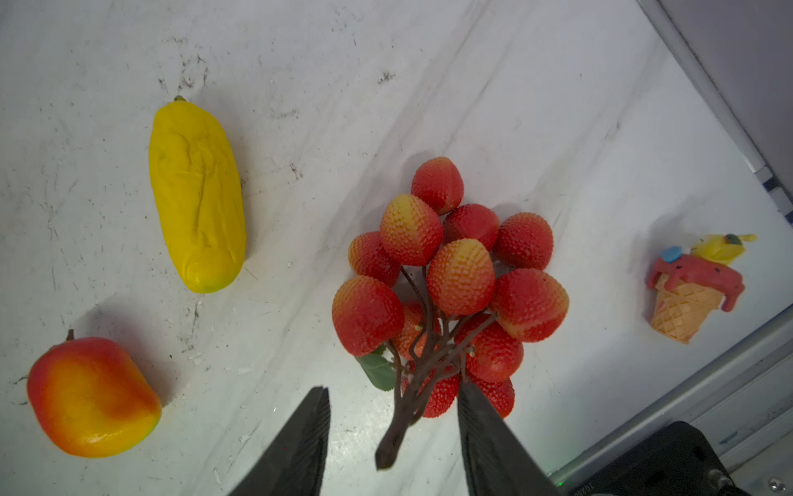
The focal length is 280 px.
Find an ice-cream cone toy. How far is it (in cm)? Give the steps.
Position in the image: (695, 280)
Endpoints: (683, 342), (707, 236)
Size in pixels = sqrt((707 - 683)^2 + (342 - 236)^2) = 109 px
Physical size: about 6.6 cm
Distance from the camera = focal length * physical size / size in pixels = 280 * 6.6 / 109 = 17.0 cm
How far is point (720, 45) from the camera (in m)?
0.212
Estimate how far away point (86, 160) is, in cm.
21.9
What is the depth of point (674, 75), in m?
0.211
